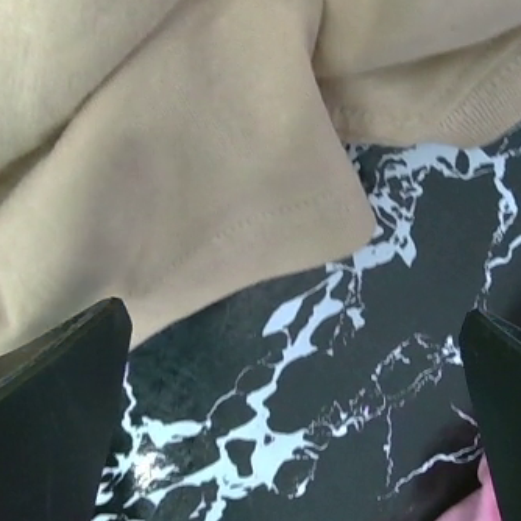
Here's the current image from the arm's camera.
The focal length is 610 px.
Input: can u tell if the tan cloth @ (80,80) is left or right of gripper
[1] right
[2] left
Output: 2
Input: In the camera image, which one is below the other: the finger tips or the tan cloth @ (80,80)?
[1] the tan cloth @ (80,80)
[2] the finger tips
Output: 2
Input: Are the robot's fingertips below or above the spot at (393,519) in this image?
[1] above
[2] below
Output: 1
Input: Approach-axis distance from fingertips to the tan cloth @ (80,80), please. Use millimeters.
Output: 15 mm
